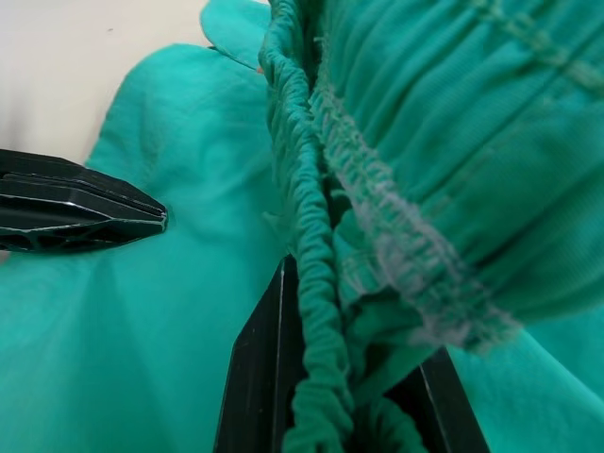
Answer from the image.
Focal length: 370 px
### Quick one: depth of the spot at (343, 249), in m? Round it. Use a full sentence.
From the viewpoint of this photo, the spot at (343, 249) is 0.06 m away.

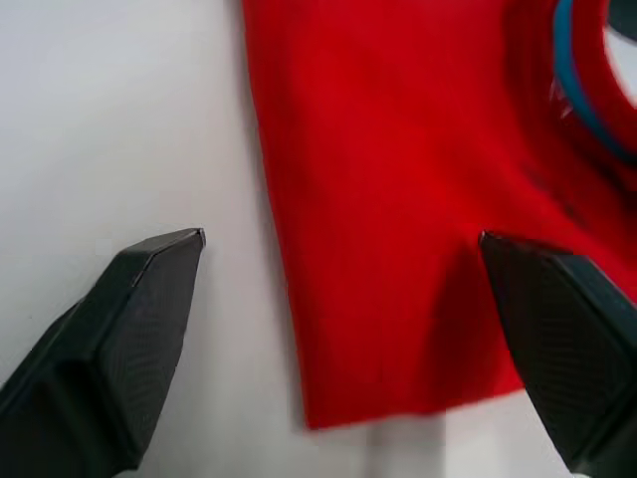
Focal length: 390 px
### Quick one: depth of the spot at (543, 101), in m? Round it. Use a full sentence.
From the viewpoint of this photo, the spot at (543, 101) is 0.15 m away.

